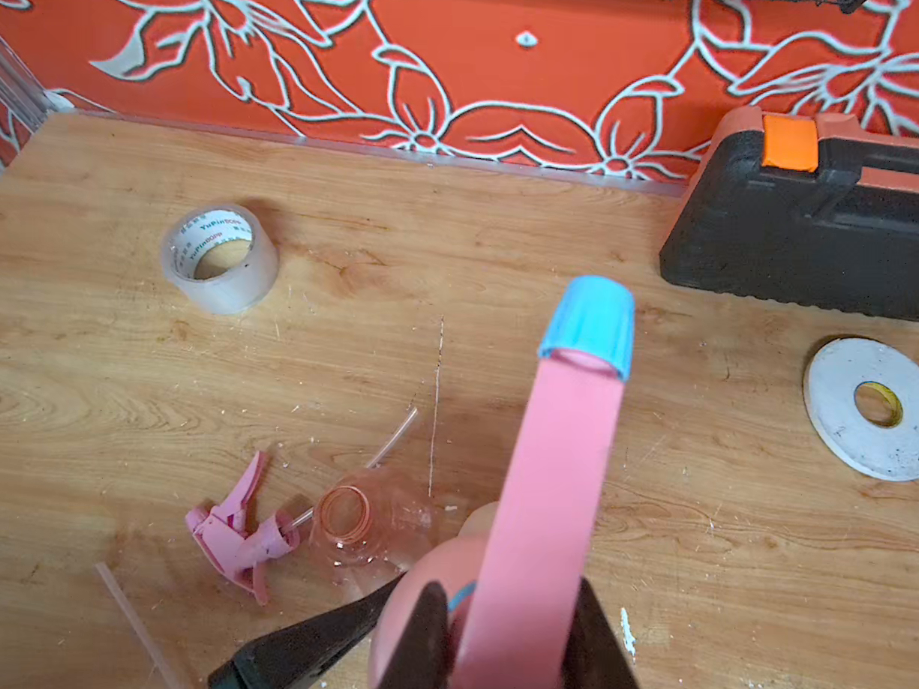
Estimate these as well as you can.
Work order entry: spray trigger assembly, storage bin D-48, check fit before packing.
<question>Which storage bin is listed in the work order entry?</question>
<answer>Bin D-48</answer>
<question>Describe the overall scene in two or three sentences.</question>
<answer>A wood-grain tabletop seen from above holds rolls of tape, a hard carrying case, a pink spray trigger and a see-through pinkish bottle. A long pink piece with a blue tip rises in the foreground, with black gripper parts near it. Behind the table is a red surface decorated with white floral outlines.</answer>
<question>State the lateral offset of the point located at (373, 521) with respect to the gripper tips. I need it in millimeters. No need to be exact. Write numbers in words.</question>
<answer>Left by eighty-three millimetres.</answer>
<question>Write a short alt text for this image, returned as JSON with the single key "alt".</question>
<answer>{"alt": "Wooden tabletop with tape rolls, a pink spray trigger, a dark case and a pink piece with a blue tip in front of a red floral backdrop"}</answer>
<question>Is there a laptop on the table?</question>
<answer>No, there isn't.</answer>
